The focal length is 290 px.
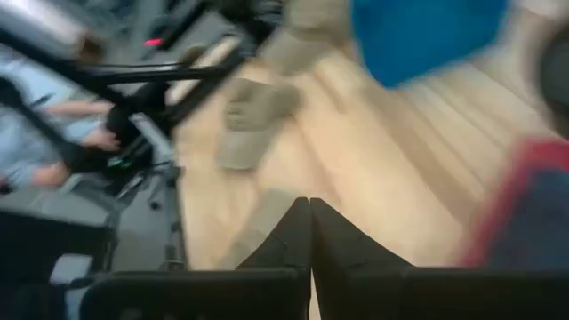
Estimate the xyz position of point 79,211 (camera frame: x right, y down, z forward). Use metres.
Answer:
(-1.770, 0.427, 2.473)

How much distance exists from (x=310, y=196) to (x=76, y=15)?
4880 millimetres

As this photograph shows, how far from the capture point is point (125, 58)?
3.412m

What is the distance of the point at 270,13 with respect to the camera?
67.5 cm

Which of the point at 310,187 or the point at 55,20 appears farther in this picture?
the point at 55,20

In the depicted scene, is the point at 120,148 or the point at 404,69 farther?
the point at 120,148

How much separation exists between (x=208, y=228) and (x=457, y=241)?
0.434 meters

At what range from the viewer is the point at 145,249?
224.1 cm

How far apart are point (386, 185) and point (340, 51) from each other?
0.292 meters

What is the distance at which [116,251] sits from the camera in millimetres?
2486

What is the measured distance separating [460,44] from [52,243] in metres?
2.679

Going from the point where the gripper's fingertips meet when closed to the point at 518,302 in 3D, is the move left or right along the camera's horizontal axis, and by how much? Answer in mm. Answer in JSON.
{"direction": "right", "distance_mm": 19}

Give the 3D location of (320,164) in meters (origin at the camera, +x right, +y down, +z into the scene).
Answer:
(0.062, 0.003, 0.480)

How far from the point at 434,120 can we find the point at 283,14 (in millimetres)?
463

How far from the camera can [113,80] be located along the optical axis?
2.168ft

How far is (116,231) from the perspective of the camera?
2600mm

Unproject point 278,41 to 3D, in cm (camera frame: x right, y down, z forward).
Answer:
(-0.9, -25.8, 61.1)

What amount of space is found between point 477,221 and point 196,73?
0.660 m

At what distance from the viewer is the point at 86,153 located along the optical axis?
0.806 meters

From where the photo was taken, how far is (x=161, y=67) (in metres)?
0.717

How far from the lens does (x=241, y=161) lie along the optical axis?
0.554 metres

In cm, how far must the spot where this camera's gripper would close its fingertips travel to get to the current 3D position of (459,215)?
30.6

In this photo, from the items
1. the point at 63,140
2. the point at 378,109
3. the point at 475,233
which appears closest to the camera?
the point at 475,233

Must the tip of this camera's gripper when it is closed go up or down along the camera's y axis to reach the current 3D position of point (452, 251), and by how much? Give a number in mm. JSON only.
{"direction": "down", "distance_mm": 84}

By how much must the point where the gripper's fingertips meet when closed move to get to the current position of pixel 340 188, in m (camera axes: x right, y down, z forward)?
(0.077, 0.023, 0.332)

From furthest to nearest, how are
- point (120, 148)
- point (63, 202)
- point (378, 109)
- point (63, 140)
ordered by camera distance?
point (63, 202) → point (120, 148) → point (63, 140) → point (378, 109)

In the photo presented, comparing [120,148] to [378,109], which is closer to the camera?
[378,109]
